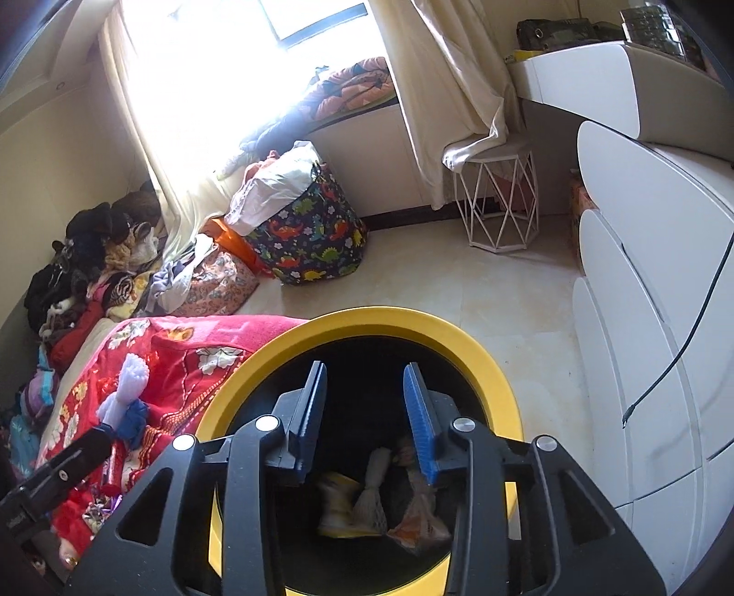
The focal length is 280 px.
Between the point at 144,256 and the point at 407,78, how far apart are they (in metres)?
1.762

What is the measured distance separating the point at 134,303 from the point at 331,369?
5.686 feet

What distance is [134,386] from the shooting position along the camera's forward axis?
25.6 centimetres

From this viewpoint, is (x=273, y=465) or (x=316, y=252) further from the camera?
(x=316, y=252)

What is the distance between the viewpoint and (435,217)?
4.506ft

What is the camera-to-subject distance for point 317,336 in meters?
0.276

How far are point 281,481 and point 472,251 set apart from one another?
1.197 meters

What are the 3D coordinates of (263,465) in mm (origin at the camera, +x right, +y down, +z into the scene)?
(-26, 43, 60)

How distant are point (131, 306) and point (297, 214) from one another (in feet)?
4.070

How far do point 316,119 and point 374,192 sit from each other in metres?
0.490

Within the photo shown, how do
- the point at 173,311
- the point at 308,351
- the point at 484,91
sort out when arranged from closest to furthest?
the point at 308,351 → the point at 484,91 → the point at 173,311

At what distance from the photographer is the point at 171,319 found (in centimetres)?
51.7

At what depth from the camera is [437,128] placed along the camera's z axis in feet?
3.080

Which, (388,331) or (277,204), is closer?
(388,331)

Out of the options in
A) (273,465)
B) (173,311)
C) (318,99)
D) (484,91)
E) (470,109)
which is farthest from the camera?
(173,311)

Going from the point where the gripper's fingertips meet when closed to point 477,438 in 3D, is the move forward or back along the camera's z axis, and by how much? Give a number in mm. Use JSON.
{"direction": "back", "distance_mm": 60}

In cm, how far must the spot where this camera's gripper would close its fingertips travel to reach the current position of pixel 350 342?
14.6

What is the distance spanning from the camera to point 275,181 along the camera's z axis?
3.327 ft

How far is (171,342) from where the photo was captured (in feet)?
1.183

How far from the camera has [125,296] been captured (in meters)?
1.267

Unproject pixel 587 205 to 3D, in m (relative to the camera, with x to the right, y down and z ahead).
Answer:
(0.682, -0.294, 0.621)

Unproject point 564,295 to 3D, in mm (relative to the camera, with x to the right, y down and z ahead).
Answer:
(673, -18, 774)

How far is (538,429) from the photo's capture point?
21.06 inches

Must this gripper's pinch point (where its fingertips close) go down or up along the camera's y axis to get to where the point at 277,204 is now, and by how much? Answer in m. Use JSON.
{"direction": "up", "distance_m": 0.422}

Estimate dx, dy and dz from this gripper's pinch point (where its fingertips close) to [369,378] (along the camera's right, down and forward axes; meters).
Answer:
(0.004, 0.044, 0.159)

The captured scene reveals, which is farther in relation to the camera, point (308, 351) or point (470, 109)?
point (470, 109)

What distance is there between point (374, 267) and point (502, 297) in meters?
0.612
